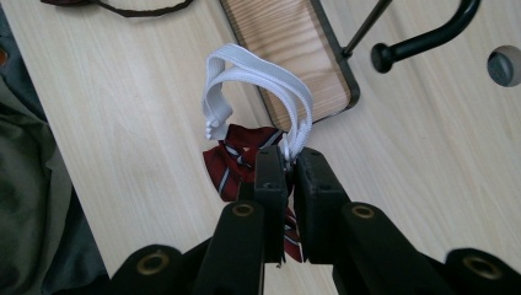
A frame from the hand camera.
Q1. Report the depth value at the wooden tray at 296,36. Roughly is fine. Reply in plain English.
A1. 30 cm from the camera.

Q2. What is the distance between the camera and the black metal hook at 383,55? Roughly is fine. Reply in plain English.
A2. Its depth is about 12 cm.

